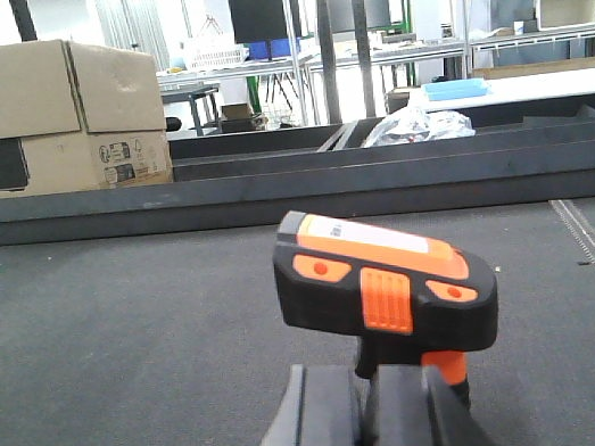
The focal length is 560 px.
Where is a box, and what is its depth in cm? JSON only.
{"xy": [82, 114], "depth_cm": 86.0}
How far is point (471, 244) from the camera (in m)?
0.696
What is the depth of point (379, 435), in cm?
9.1
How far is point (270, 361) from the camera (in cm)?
50.9
